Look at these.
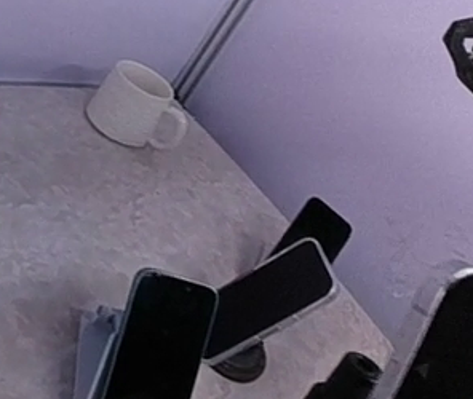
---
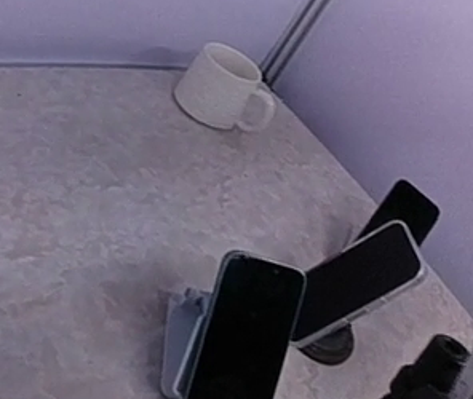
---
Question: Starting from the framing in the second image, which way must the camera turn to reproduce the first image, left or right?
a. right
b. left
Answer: a. right

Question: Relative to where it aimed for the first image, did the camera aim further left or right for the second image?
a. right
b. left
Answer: b. left

